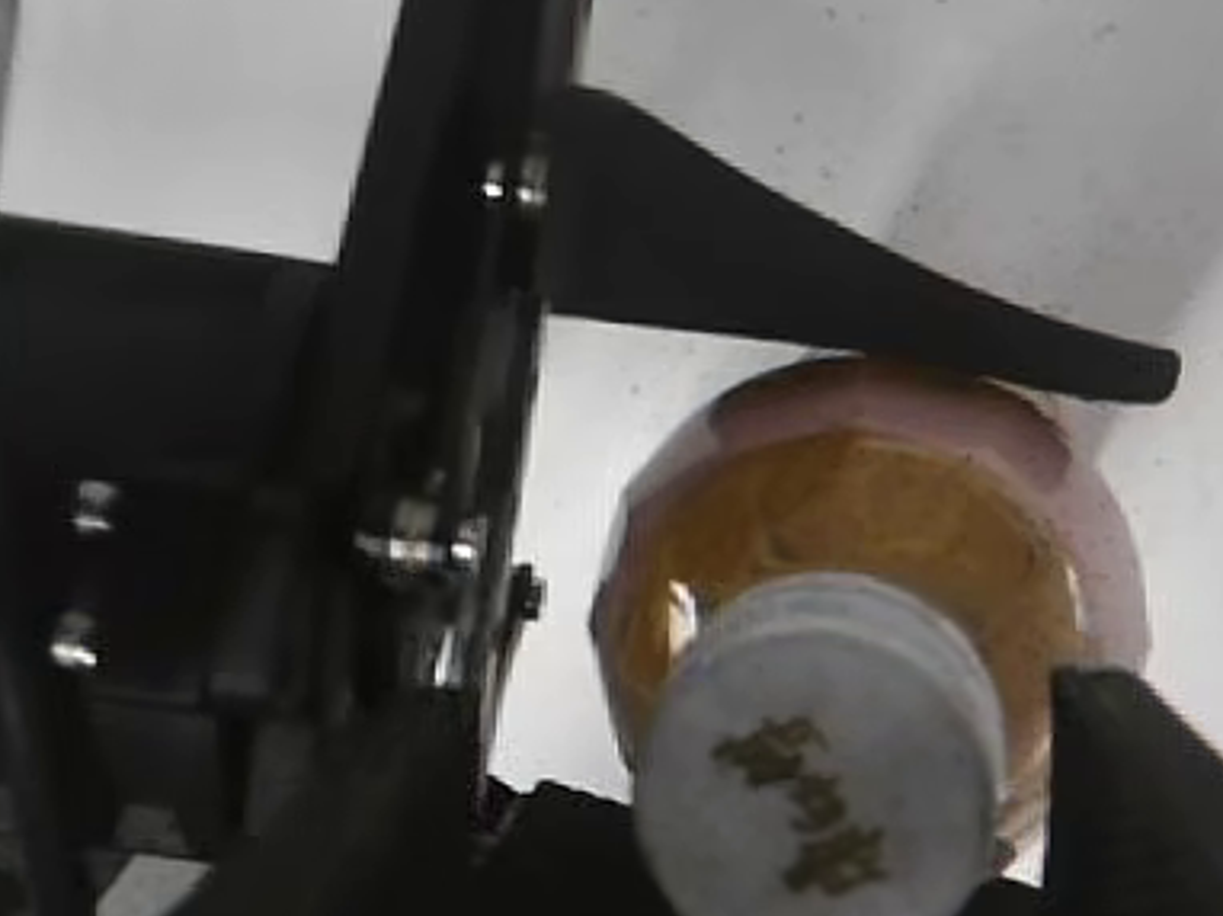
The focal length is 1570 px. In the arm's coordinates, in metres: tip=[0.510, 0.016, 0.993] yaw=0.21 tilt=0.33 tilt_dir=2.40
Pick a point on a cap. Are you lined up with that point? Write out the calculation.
Cap: pixel (818, 770)
Where the gripper would land: (773, 786)
Error right in the image ~ 0.003 m
Error up in the image ~ 0.001 m
Image right, in the arm's axes = (cos(yaw), sin(yaw)) = (cos(0.21), sin(0.21)) = (0.978, 0.208)
Image up, in the arm's axes = (-sin(yaw), cos(yaw)) = (-0.208, 0.978)
Move = error right * image right + error up * image up = 0.003 * (0.978, 0.208) + 0.001 * (-0.208, 0.978) = (0.003, 0.002) m
New position = tip + move = (0.510, 0.016) + (0.003, 0.002) = (0.513, 0.018) m
Length of the move = sqrt(0.003**2 + 0.002**2) = 0.004 m
Lined up (within 0.02 m)? 0.004 < 0.02, so yes
